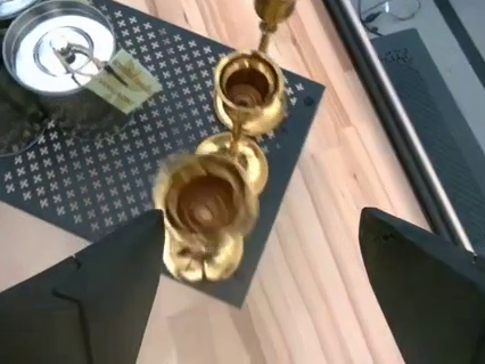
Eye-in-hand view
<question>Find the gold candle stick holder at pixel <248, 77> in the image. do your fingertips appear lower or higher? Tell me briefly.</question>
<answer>The fingertips are lower in the image.</answer>
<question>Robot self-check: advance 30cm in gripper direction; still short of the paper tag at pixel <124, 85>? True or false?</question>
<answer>false</answer>
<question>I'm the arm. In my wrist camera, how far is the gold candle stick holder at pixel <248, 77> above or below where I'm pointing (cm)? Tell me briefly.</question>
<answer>The gold candle stick holder at pixel <248, 77> is 3cm up.</answer>
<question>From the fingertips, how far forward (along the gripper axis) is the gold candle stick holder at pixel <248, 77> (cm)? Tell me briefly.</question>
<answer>About 9cm along the axis.</answer>
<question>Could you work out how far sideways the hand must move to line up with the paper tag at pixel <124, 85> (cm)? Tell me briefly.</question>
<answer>For the paper tag at pixel <124, 85>: 8cm left.</answer>
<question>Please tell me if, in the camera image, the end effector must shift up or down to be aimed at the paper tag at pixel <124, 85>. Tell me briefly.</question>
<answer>Camera frame says up.</answer>
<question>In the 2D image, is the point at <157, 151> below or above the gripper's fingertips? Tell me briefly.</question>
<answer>The point at <157, 151> appears above the gripper's fingertips in the 2D image.</answer>
